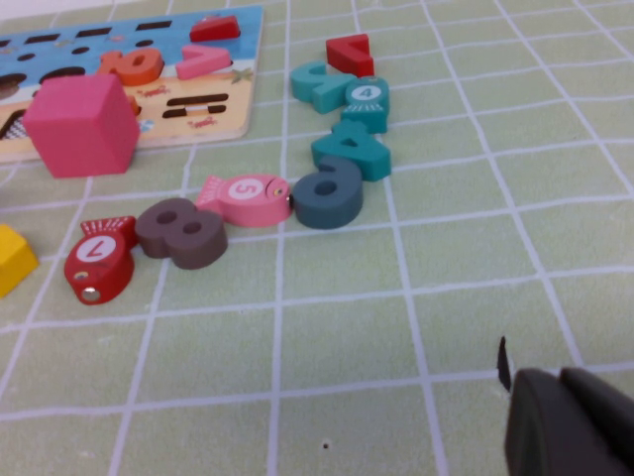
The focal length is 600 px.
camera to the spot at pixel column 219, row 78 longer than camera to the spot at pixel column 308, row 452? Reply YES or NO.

YES

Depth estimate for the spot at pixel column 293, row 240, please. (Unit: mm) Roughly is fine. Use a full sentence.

Measured from the camera, the spot at pixel column 293, row 240 is 310mm away.

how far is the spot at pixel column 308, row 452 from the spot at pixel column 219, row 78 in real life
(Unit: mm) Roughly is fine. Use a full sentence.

The 3D distance between the spot at pixel column 219, row 78 and the spot at pixel column 308, row 452 comes to 298mm.

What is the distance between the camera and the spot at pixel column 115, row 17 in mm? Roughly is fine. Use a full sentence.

The spot at pixel column 115, row 17 is at a depth of 554mm.

